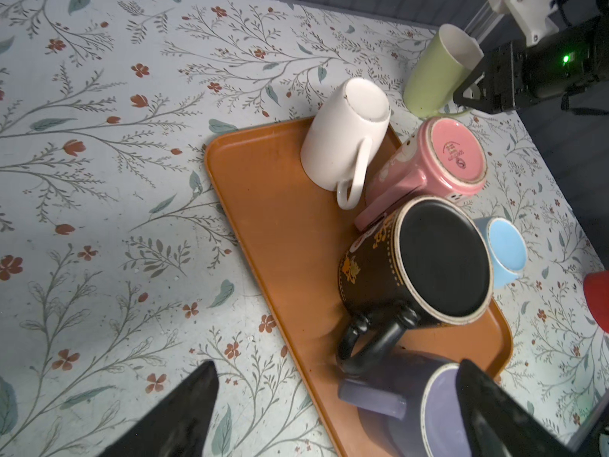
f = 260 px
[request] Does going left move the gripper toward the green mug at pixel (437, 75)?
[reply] nope
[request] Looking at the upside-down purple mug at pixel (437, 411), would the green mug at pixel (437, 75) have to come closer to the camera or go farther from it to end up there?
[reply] closer
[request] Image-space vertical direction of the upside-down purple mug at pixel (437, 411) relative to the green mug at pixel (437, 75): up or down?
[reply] down
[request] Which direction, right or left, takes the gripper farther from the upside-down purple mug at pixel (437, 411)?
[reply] left
